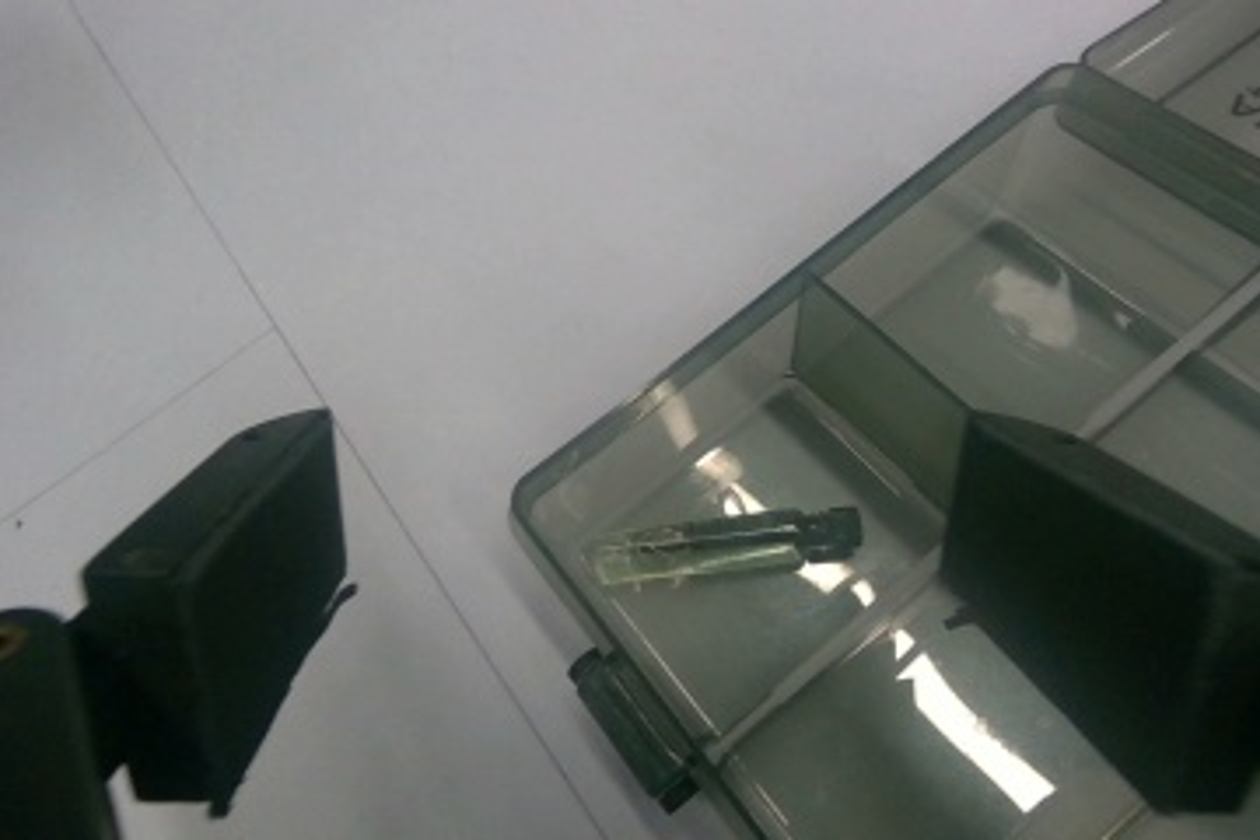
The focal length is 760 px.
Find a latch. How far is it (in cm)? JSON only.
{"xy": [628, 719], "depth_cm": 11.7}
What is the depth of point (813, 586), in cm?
14.8
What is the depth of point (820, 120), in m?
0.193
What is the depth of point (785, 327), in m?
0.141
